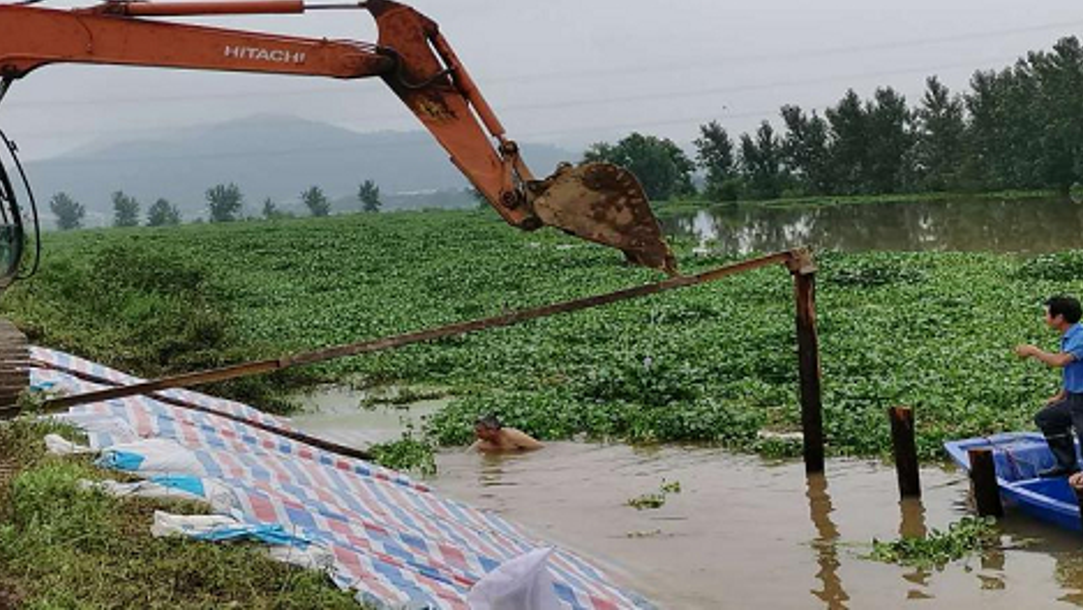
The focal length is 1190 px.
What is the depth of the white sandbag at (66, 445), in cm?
955.5
